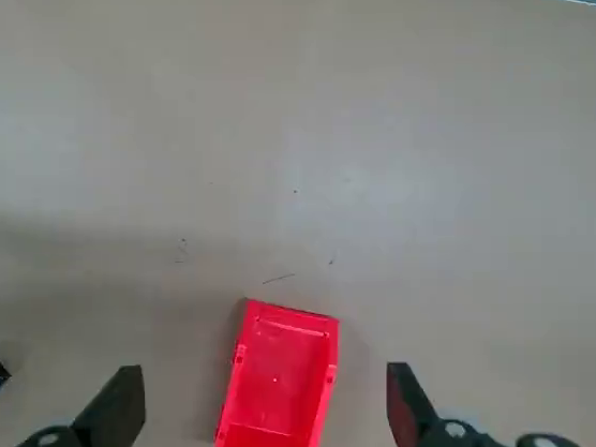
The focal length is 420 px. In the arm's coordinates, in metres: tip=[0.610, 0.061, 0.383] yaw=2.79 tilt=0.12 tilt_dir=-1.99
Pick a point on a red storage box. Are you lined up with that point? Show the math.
Red storage box: pixel (277, 387)
Going straight down, the gripper lands at: (284, 265)
Error right in the picture: about -0.010 m
Error up in the picture: about -0.155 m
Picture right, in the arm's axes = (cos(yaw), sin(yaw)) = (cos(2.79), sin(2.79)) = (-0.939, 0.344)
Picture up, in the arm's axes = (-sin(yaw), cos(yaw)) = (-0.344, -0.939)
Move = error right * picture right + error up * picture up = -0.010 * (-0.939, 0.344) + (-0.155) * (-0.344, -0.939) = (0.063, 0.142) m
Goal = tip + move = (0.610, 0.061) + (0.063, 0.142) = (0.673, 0.203) m
Distance to move = sqrt(0.063^2 + 0.142^2) = 0.155 m
Lined up (within 0.02 m)? 0.155 >= 0.02, so no
